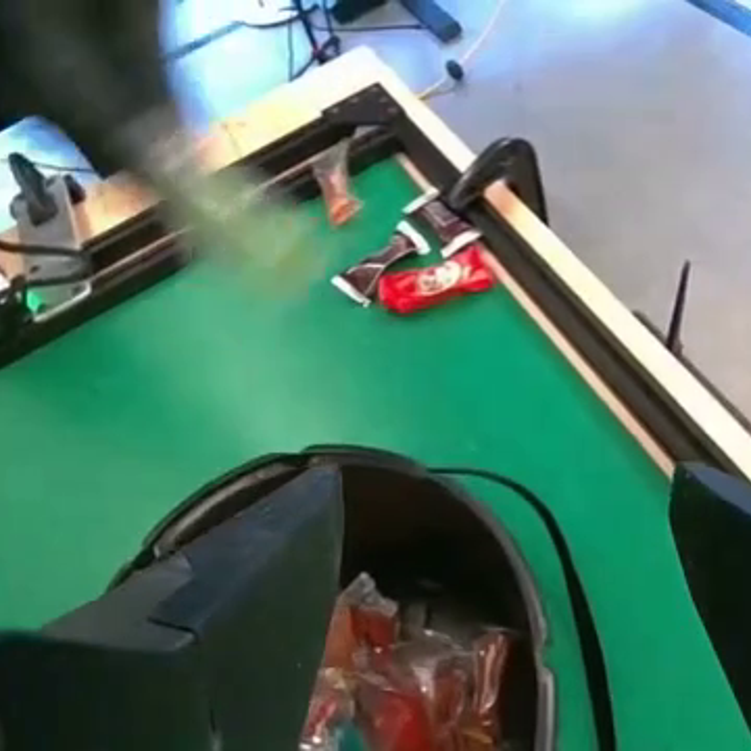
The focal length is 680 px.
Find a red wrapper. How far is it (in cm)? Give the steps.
Position in the image: (412, 291)
Edges: (380, 300), (487, 265)
Size in pixels = sqrt((487 - 380)^2 + (300 - 265)^2) = 113 px
True size ≈ 7.9 cm
Distance from the camera = focal length * true size / size in pixels = 680 * 7.9 / 113 = 47.5 cm
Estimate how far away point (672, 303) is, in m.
1.486
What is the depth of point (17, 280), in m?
0.559
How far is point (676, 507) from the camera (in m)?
0.106
